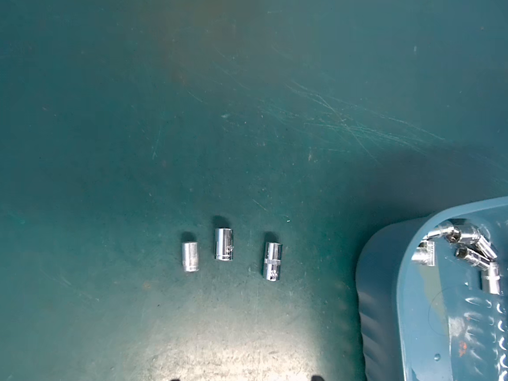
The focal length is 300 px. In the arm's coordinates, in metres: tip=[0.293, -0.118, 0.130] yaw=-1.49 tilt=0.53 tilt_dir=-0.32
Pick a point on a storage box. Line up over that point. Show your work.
Storage box: at (377, 316)
Going straight down, the gripper lands at: (209, 282)
Gap right in the picture ≈ 0.106 m
Gap up in the picture ≈ -0.018 m
Picture right, in the arm's axes = (cos(yaw), sin(yaw)) = (cos(-1.49), sin(-1.49)) = (0.081, -0.997)
Picture up, in the arm's axes = (-sin(yaw), cos(yaw)) = (0.997, 0.081)
Move = gap right × picture right + gap up × picture up = 0.106 × (0.081, -0.997) + (-0.018) × (0.997, 0.081) = (-0.009, -0.107) m
Goal = tip + move = (0.293, -0.118) + (-0.009, -0.107) = (0.284, -0.225) m
Distance to move = √((-0.009)² + (-0.107)²) = 0.107 m
Already lined up (within 0.02 m)? 0.107 ≥ 0.02, so no
